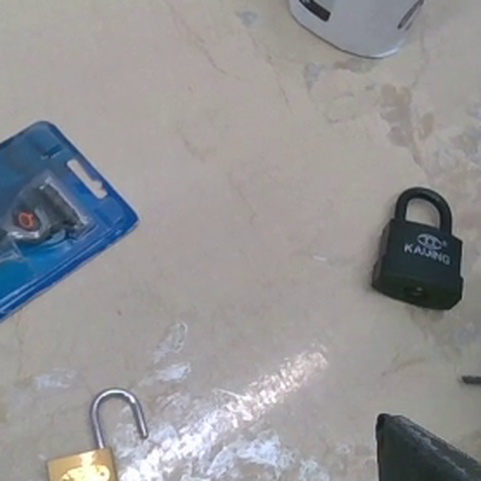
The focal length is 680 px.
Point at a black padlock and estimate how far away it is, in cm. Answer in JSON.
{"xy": [419, 274], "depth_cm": 43.1}
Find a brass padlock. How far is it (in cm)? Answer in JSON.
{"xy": [82, 478], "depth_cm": 36.9}
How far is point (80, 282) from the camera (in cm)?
42.3
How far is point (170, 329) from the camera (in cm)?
42.1
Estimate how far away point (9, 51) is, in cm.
48.1
